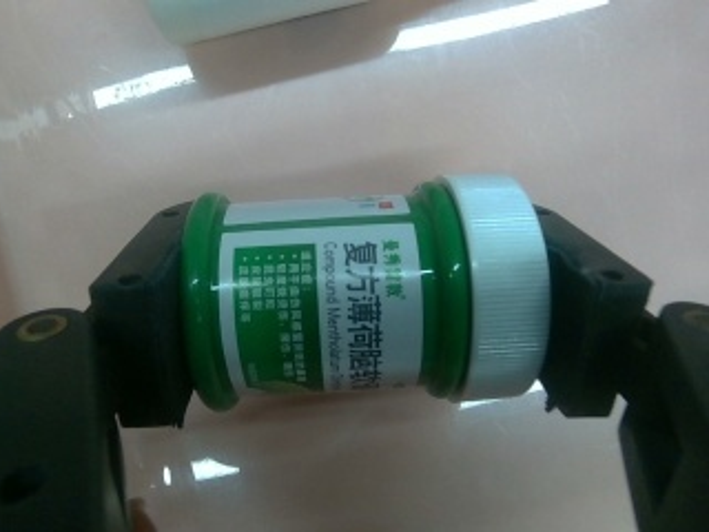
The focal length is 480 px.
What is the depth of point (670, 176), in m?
0.11
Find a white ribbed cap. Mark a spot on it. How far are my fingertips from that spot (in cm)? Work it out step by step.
Where the fingertips would meet: pixel (349, 245), depth ~ 10.8 cm
White ribbed cap: pixel (501, 300), depth ~ 6.7 cm
Ahead = object depth - fingertip depth = 6.7 - 10.8 = -4.1 cm
Right of the fingertips ~ 1.9 cm
Down from the fingertips ~ 0.9 cm
Distance = sqrt(ahead**2 + right**2 + down**2) = sqrt((-4.1)**2 + 1.9**2 + 0.9**2) = 4.6 cm
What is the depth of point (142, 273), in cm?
6.5
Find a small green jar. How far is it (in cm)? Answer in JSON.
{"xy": [362, 300], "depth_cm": 7.4}
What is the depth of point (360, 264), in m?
0.07
